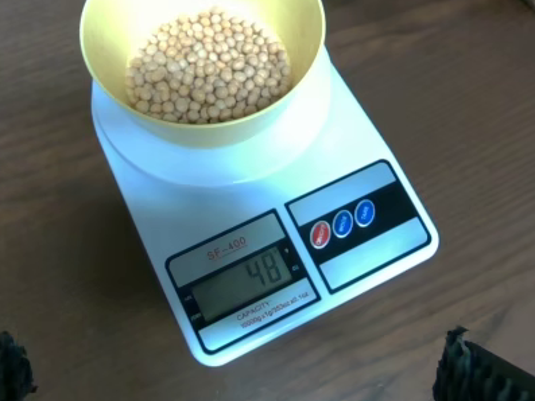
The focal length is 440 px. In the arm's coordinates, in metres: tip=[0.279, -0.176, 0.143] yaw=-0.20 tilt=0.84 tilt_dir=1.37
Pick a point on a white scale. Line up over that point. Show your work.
White scale: at (140, 198)
Where the gripper would land: (232, 379)
Offset right in the picture ≈ -0.052 m
Offset up in the picture ≈ 0.092 m
Picture right, in the arm's axes = (cos(yaw), sin(yaw)) = (cos(-0.20), sin(-0.20)) = (0.980, -0.199)
Picture up, in the arm's axes = (-sin(yaw), cos(yaw)) = (0.199, 0.980)
Move = offset right × picture right + offset up × picture up = -0.052 × (0.980, -0.199) + 0.092 × (0.199, 0.980) = (-0.033, 0.101) m
Goal = tip + move = (0.279, -0.176) + (-0.033, 0.101) = (0.246, -0.075) m
Distance to move = √((-0.033)² + 0.101²) = 0.106 m
Already lined up (within 0.02 m)? 0.106 ≥ 0.02, so no
